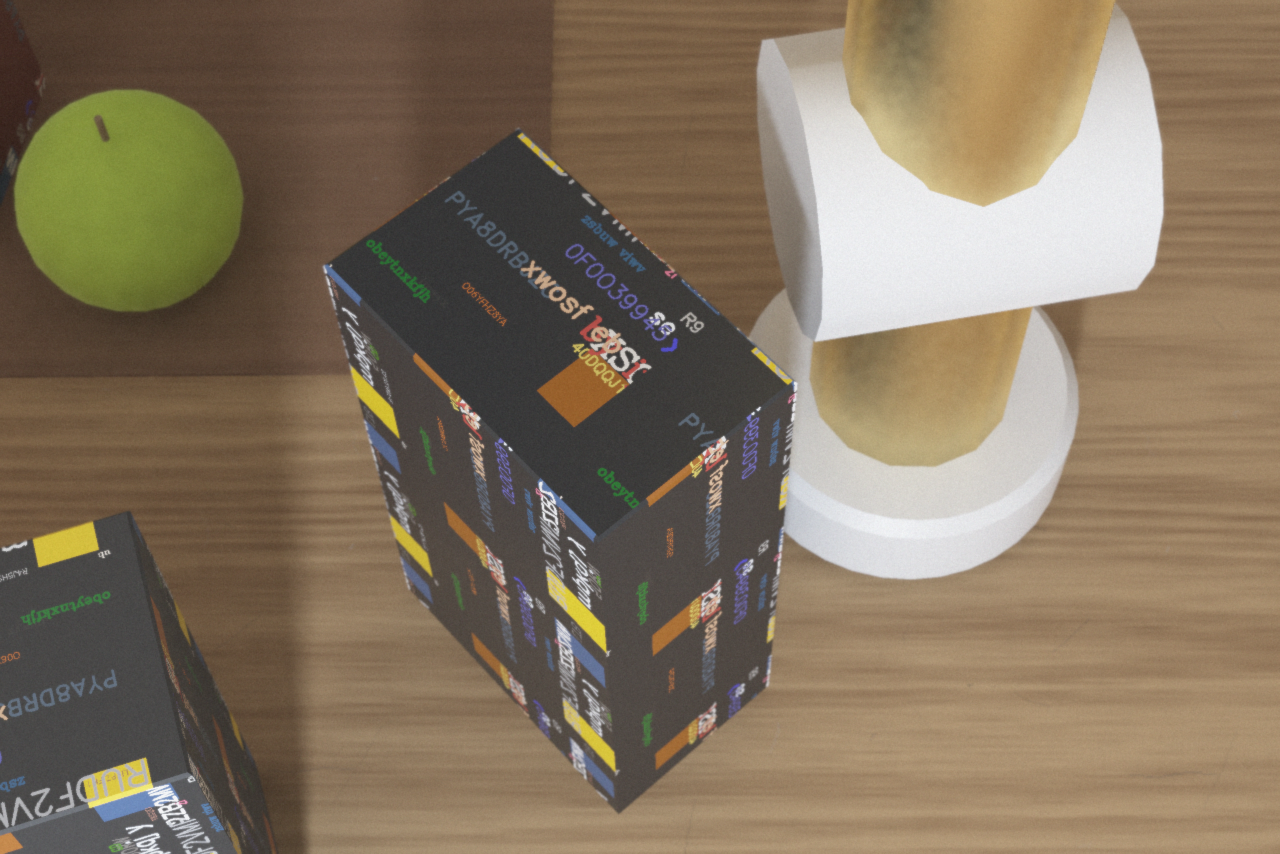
Q1. Tell me the distance from the viewpoint to the box seen at (x=572, y=460). Give it in cm. A rough figure will do. Say it as you would aloud.
A1. Forty-six centimetres.

Q2. Say which is nearer to the lens: the surface at (x=498, y=278) or the surface at (x=347, y=65).
A2. The surface at (x=498, y=278).

Q3. If I'm looking through this camera, how far away is the surface at (x=763, y=86)? Give it in cm. A rough figure will do. Say it as you would aloud.
A3. Fifty-five centimetres.

Q4. What's the camera's distance to the surface at (x=1053, y=757)? Give it in cm. A rough figure will do. Say it as you would aloud.
A4. Sixty-one centimetres.

Q5. If I drew a straight line from the box seen at (x=572, y=460) to the surface at (x=97, y=756), how long would it be? Give it in cm. A rough figure will do. Say it as you would aloud.
A5. Twelve centimetres.

